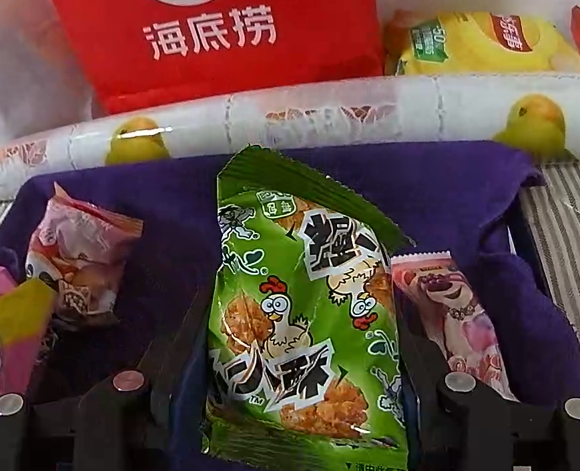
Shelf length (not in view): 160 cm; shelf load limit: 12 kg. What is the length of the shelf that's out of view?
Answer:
160 cm
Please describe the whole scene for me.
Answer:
A green snack packet with cartoon chickens sits in the middle, in front of a dark gripper, with smaller pink packets to either side over a purple cloth. Behind them is a pale roll-like edge with yellow bird pictures, and beyond that are a red package with white Chinese writing and a yellow packet.
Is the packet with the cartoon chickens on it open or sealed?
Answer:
It looks sealed, with its crimped top edge still closed.
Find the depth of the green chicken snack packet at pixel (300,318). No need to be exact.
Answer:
0.09 metres
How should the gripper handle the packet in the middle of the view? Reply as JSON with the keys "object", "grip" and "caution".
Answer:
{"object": "green snack packet with cartoon chickens", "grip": "close gently on both sides of the packet", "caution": "avoid squeezing hard, as the contents could be crushed or the packet could burst"}
